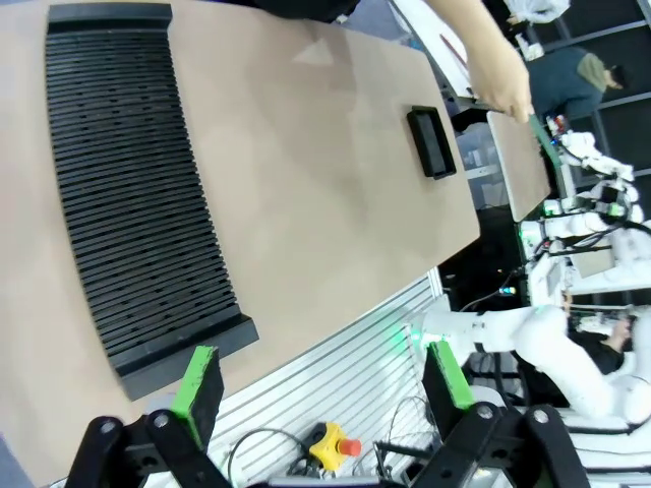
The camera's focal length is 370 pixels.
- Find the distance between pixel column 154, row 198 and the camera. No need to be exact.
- It's roughly 16 in from the lens.
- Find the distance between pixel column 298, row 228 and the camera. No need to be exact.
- It's roughly 23 in from the lens.
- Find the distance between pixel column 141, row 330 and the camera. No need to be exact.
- It's roughly 15 in from the lens.
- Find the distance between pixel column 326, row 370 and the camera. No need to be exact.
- It's roughly 31 in from the lens.
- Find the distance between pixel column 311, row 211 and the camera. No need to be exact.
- It's roughly 24 in from the lens.
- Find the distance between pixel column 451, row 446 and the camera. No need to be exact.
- It's roughly 3 in from the lens.
